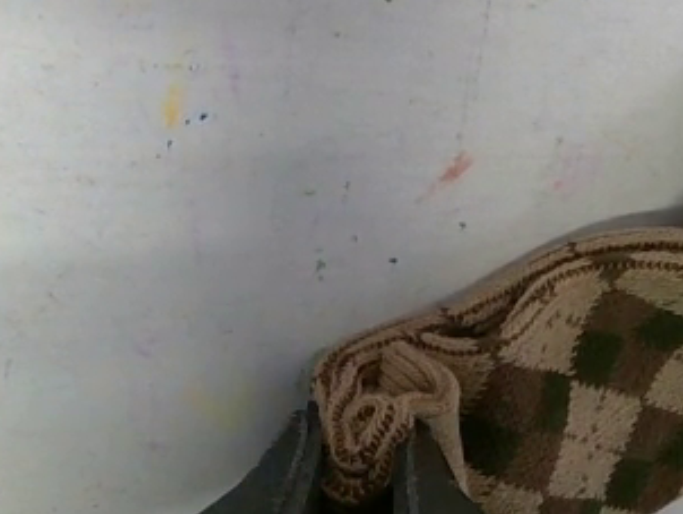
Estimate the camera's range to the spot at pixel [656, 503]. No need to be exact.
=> About 7 inches.
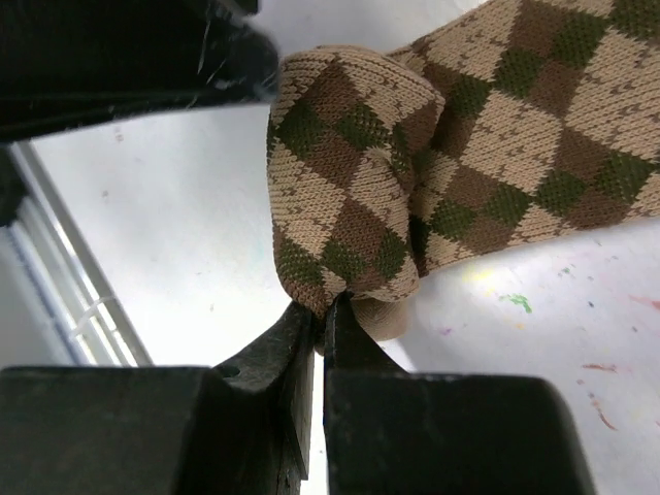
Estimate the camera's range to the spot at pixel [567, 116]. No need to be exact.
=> About 4 inches.
